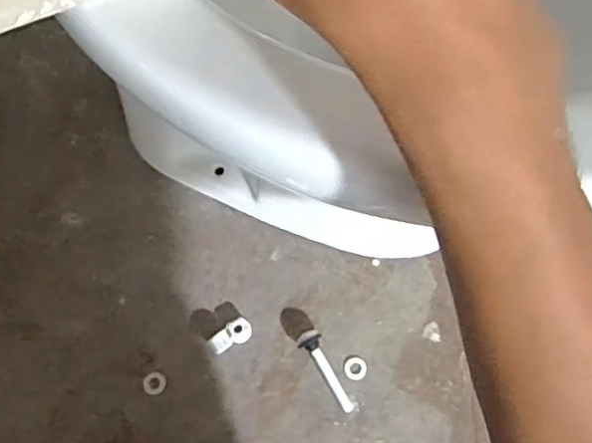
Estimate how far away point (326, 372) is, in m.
0.56
